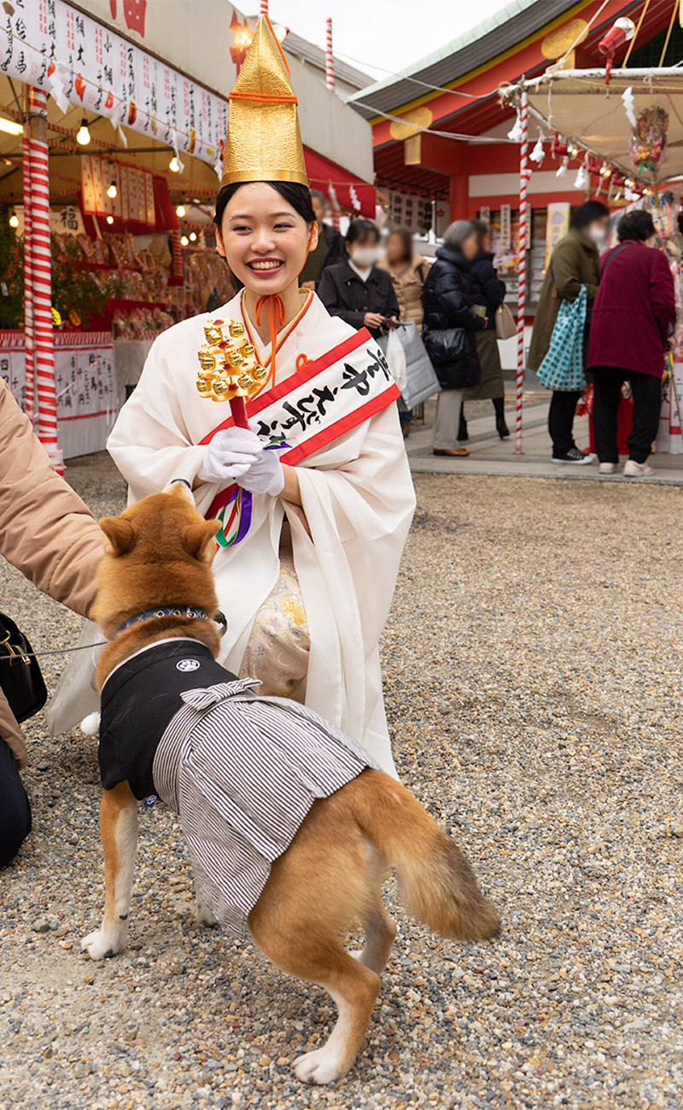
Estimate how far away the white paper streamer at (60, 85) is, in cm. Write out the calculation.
Edge pixels: (51, 61), (65, 114)
True span ≈ 32.5 cm
Span in the image = sqrt((65 - 51)^2 + (114 - 61)^2) = 55 px
Focal length ≈ 940 px
Depth = focal length * true span / span in the image = 940 * 32.5 / 55 = 555.5 cm
